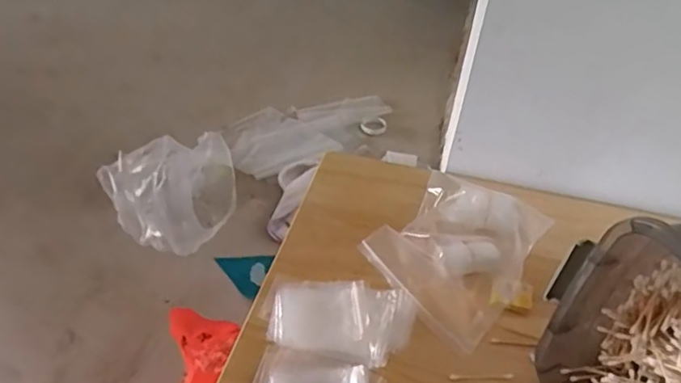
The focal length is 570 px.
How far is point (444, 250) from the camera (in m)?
0.719
